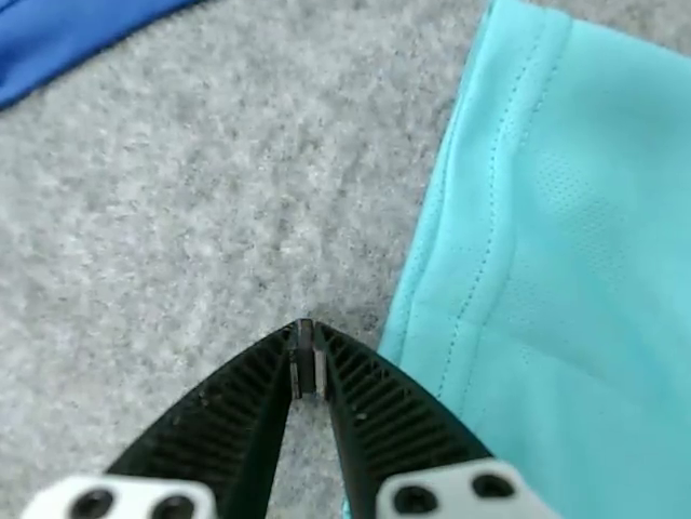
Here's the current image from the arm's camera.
The depth of the surface at column 92, row 37 is twelve centimetres.
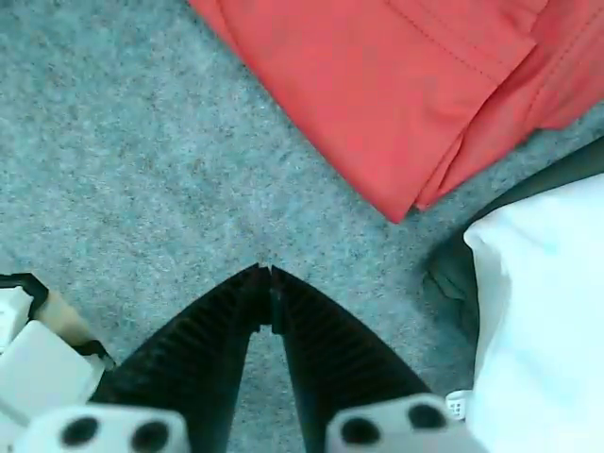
The depth of the surface at column 52, row 428 is seven centimetres.
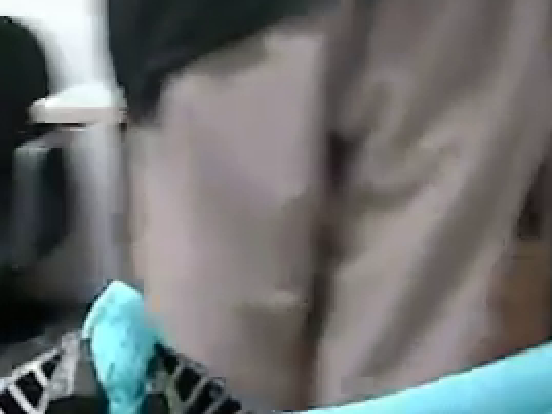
The depth of the surface at column 399, row 7 is sixty-five centimetres.
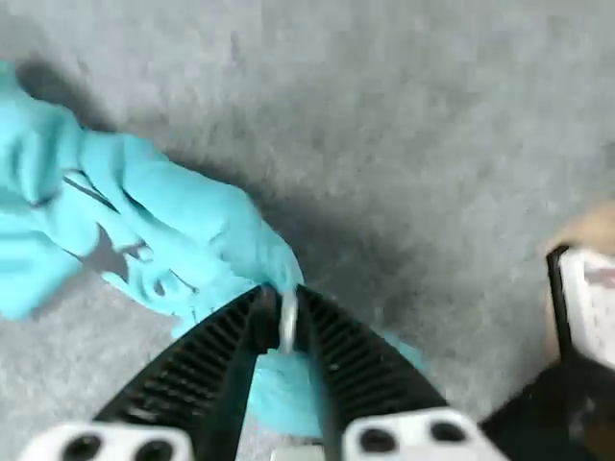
The depth of the surface at column 586, row 86 is twenty-six centimetres.
